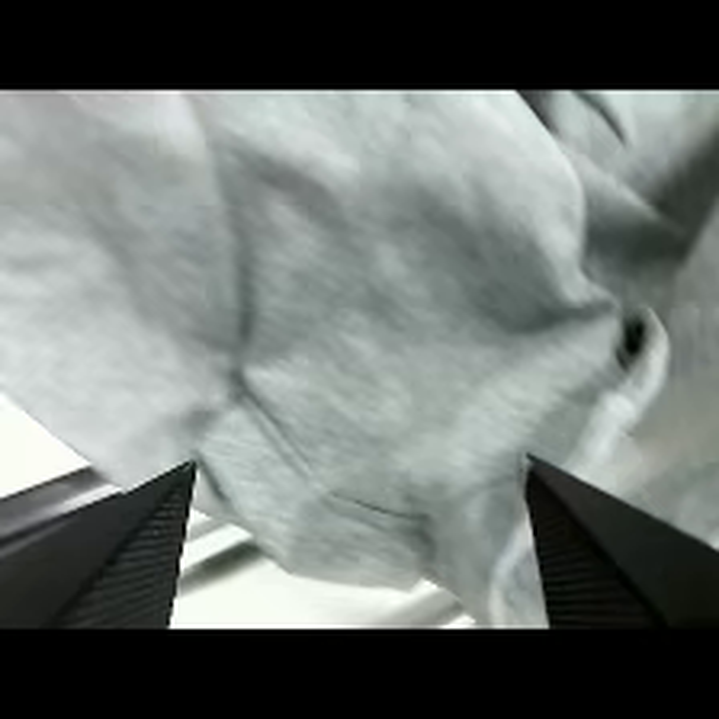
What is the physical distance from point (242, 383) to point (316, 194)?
0.300 feet

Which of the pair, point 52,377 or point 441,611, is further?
point 441,611

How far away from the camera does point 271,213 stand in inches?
12.13

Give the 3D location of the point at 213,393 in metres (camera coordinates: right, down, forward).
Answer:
(-0.054, 0.009, 0.341)

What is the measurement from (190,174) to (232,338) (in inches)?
3.02

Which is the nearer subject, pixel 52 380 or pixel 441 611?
pixel 52 380

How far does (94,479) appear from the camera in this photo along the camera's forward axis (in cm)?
32.8

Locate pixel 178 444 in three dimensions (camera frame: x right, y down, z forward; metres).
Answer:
(-0.069, 0.032, 0.338)

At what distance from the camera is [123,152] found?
0.276 m

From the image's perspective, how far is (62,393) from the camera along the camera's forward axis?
0.315 metres

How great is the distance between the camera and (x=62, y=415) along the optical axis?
0.317m

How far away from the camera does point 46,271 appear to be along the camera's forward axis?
30.0 cm

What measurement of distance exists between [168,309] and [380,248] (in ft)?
0.304

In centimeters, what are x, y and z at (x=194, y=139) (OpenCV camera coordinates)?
(-5.1, -8.4, 27.9)

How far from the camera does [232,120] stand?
0.280 m

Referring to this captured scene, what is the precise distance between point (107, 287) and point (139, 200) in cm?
4.0

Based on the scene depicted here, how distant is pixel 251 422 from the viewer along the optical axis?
346mm

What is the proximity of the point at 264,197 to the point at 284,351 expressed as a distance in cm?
7.0

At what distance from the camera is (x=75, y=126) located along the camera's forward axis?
26.8cm

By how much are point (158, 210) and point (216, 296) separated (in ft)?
0.148
